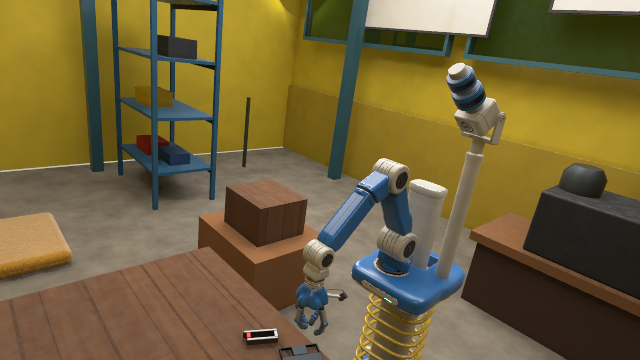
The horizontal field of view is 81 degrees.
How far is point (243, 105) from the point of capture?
6020 mm

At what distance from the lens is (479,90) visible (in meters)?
1.123

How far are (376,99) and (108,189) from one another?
3.499 metres

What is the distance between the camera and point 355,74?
16.518ft

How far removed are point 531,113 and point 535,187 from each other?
752 mm

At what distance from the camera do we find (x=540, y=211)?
8.353 ft

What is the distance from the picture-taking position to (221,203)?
4167mm

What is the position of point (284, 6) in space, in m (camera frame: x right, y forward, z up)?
(-0.558, 5.934, 2.726)

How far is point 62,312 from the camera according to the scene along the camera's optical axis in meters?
1.337

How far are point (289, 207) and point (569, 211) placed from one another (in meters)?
1.815

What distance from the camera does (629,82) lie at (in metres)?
3.238

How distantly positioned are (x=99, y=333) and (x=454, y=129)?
13.250ft

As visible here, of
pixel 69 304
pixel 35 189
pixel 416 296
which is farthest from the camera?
pixel 35 189

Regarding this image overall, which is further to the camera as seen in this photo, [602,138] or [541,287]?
[602,138]

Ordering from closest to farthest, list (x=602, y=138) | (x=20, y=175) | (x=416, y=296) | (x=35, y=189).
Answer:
(x=416, y=296) → (x=602, y=138) → (x=35, y=189) → (x=20, y=175)

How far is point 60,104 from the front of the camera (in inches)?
172.39

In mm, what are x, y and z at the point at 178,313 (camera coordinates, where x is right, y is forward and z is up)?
(-528, 1409, -498)

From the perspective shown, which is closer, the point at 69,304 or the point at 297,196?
the point at 69,304

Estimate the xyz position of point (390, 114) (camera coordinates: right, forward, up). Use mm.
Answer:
(938, 5026, 872)

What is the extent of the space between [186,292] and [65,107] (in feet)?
13.127

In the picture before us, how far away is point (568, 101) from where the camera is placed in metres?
3.580

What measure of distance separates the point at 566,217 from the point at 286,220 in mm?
1830

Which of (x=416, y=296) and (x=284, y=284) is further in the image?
(x=284, y=284)
